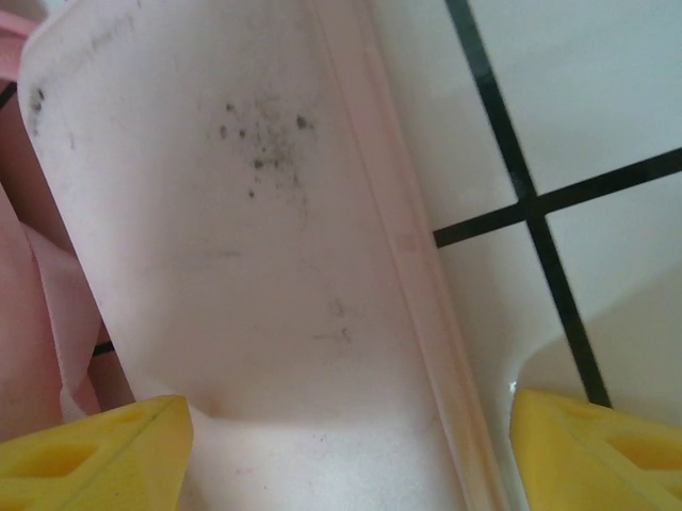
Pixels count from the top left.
Could you work out the distance between the pouch at (244, 244) and the spot at pixel (531, 230)?
About 2 inches.

Quick one: depth of the pouch at (244, 244)?
About 4 inches.

5 inches — is the spot at pixel (393, 462) closer than that to the camera?
Yes.

From the spot at pixel (393, 462), how far is the spot at pixel (529, 471)?
About 1 inch.

What is the distance between the camera and the spot at pixel (391, 359)?
About 3 inches.

Measured from the camera, is the spot at pixel (188, 492) farther than the spot at pixel (529, 471)?
Yes.

At what distance from the camera does the spot at pixel (531, 230) appear?
About 3 inches.

Can you tell how far the spot at pixel (269, 234) is from the camera?
About 3 inches.

